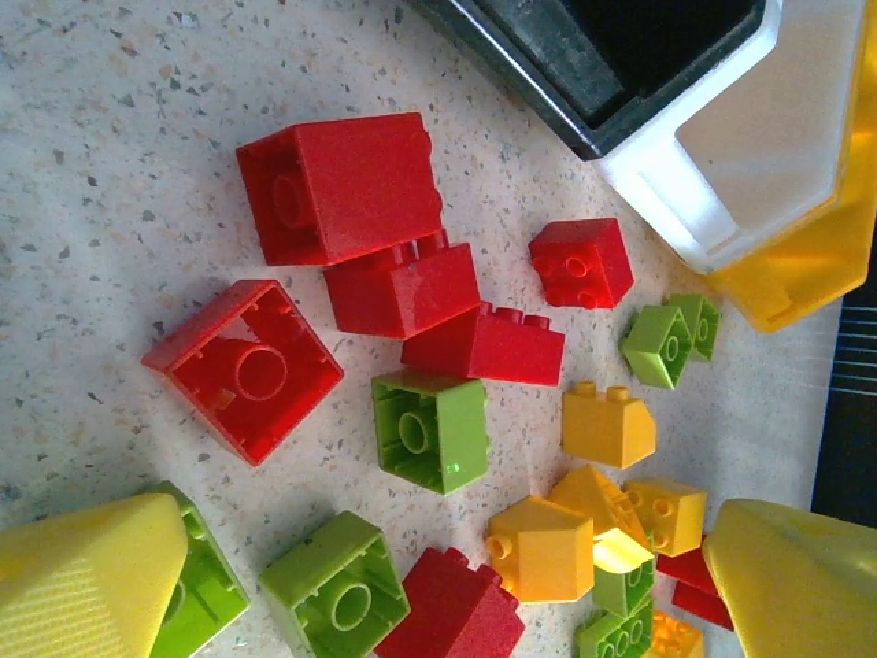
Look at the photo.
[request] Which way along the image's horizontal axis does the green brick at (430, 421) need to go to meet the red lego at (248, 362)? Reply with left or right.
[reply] left
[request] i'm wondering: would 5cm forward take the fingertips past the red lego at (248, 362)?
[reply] yes
